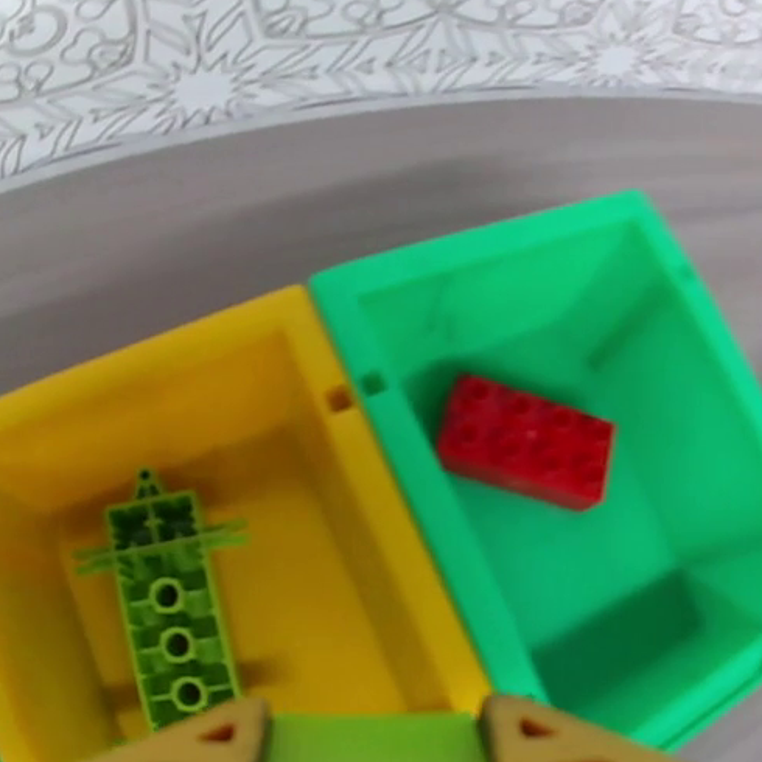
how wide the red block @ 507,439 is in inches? A gripper closing on the red block @ 507,439 needs an opening of about 1.3 inches.
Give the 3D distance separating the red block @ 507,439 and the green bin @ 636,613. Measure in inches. A straight line from the red block @ 507,439 to the green bin @ 636,613 would be 3.5 inches long.
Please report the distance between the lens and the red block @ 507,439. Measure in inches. The range from the camera to the red block @ 507,439 is 8.8 inches.
